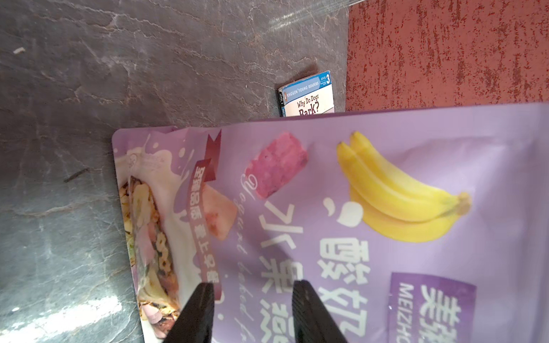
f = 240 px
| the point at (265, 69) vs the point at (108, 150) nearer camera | point at (108, 150) |
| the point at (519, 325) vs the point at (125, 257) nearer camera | point at (519, 325) |
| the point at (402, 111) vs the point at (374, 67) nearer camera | point at (402, 111) |
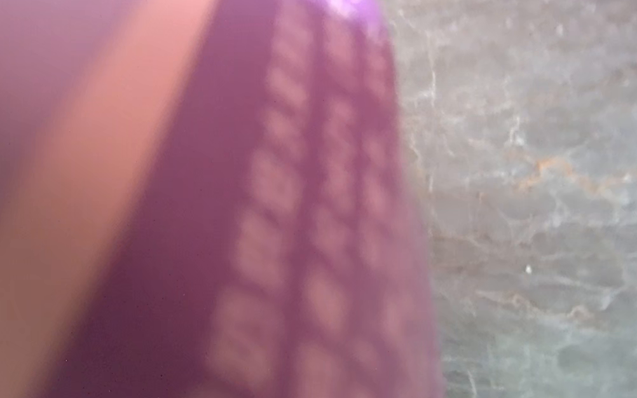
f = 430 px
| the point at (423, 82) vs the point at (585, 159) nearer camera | point at (585, 159) |
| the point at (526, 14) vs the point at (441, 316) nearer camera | point at (441, 316) |
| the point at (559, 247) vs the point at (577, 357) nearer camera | point at (577, 357) |
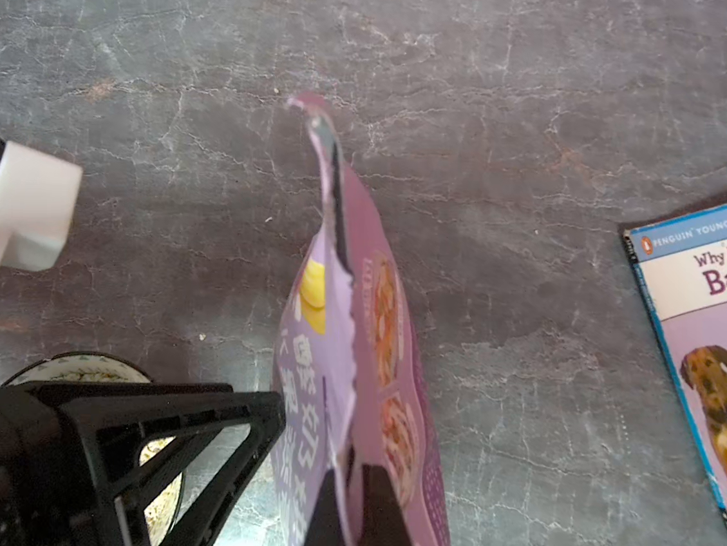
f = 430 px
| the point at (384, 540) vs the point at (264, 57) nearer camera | point at (384, 540) |
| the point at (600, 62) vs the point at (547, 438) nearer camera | point at (547, 438) |
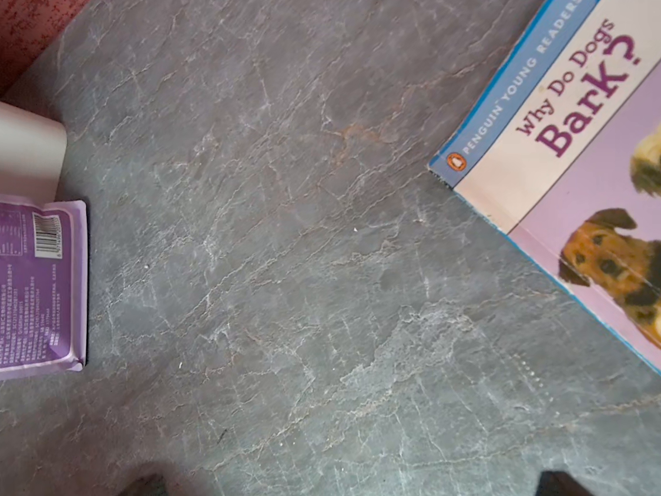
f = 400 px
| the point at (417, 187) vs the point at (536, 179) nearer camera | point at (536, 179) |
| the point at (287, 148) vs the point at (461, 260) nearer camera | point at (461, 260) |
